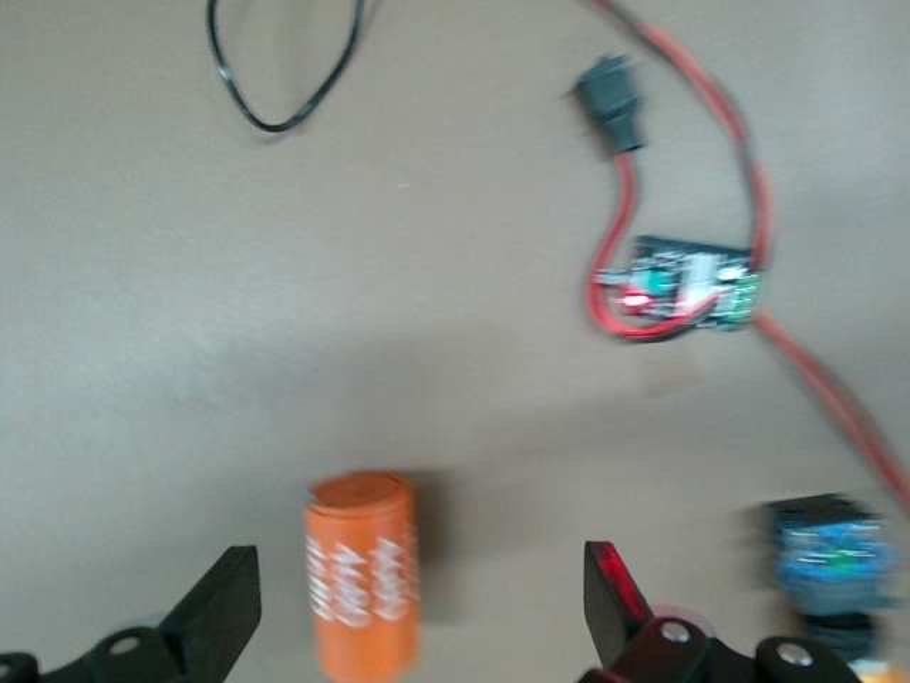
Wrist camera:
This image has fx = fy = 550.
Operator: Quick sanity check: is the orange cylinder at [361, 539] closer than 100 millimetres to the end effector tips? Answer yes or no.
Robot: yes
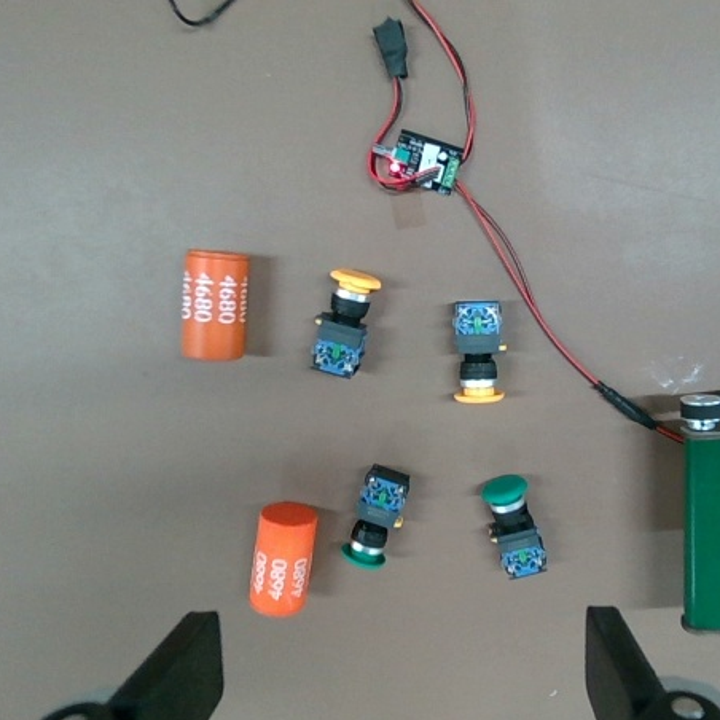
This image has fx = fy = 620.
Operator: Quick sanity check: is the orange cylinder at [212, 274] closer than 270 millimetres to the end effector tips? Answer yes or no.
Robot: no
